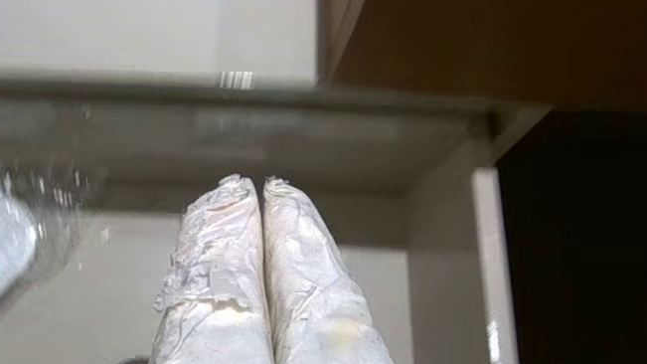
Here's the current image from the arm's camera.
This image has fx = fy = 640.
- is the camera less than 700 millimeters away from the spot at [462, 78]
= yes
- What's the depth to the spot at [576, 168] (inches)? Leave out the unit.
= 46.1
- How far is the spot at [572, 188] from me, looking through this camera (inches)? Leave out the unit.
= 45.4
